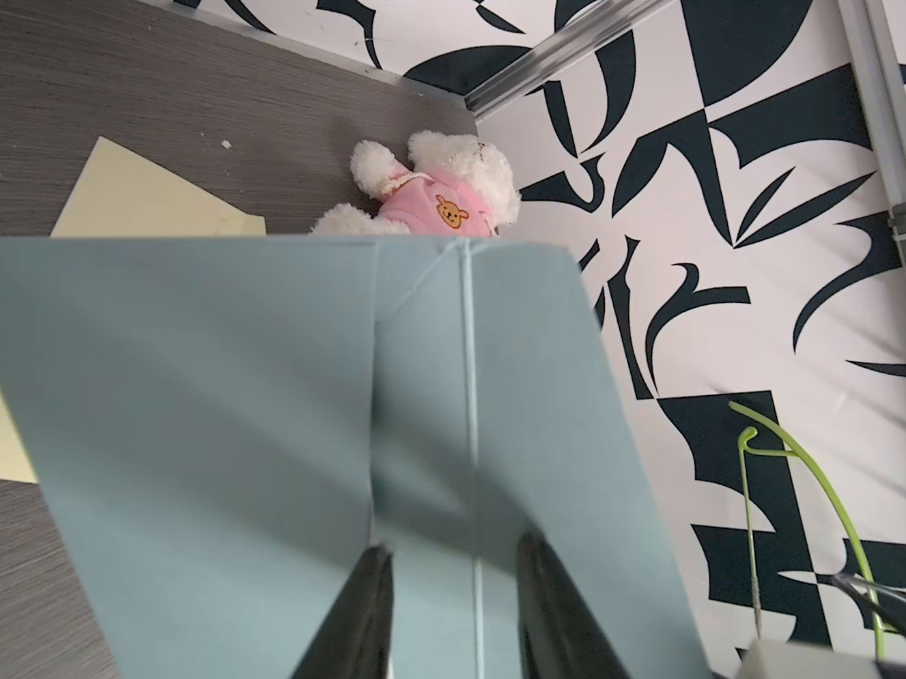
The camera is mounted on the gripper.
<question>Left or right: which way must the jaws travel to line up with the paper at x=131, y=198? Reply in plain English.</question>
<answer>The lateral correction needed for the paper at x=131, y=198 is to the left.</answer>
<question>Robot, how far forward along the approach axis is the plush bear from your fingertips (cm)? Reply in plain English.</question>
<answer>Along the gripper's pointing direction, the plush bear lies ahead of the fingertips by 43.3 cm.</answer>
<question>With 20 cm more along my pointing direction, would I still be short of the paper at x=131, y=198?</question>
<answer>Yes</answer>
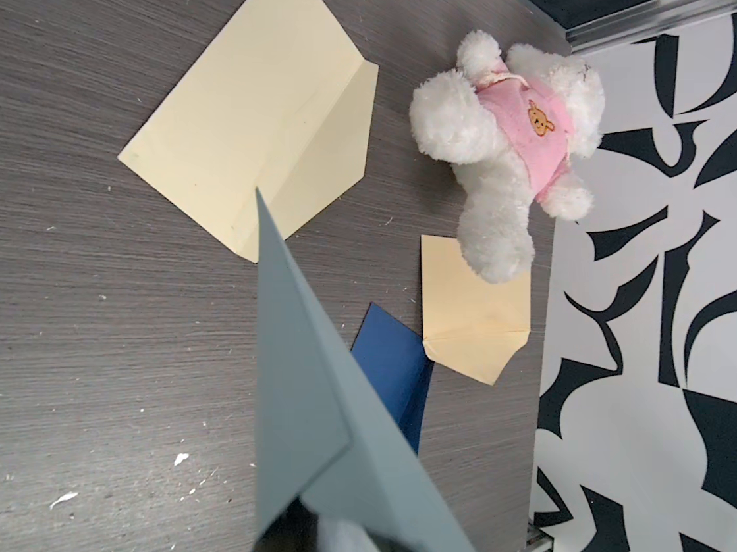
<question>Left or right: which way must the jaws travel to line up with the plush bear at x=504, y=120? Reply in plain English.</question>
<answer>The lateral correction needed for the plush bear is to the right.</answer>
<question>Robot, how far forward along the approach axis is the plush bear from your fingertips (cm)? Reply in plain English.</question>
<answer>Along the gripper's pointing direction, the plush bear lies ahead of the fingertips by 39.3 cm.</answer>
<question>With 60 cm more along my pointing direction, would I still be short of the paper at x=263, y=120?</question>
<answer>No</answer>
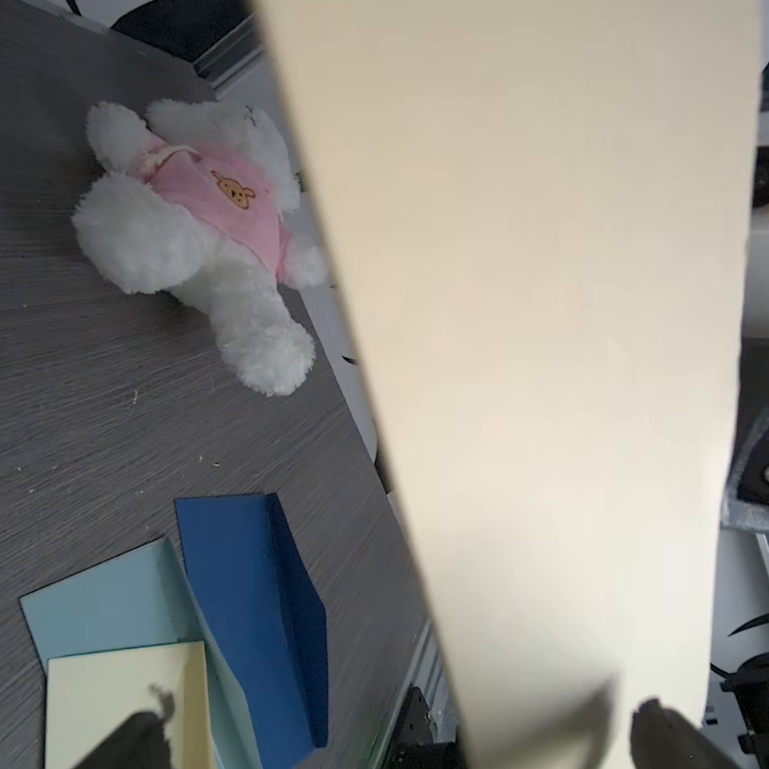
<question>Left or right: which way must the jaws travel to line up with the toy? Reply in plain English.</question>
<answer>The lateral correction needed for the toy is to the left.</answer>
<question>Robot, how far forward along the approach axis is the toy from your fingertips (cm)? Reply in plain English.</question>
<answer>Along the gripper's pointing direction, the toy lies ahead of the fingertips by 35.0 cm.</answer>
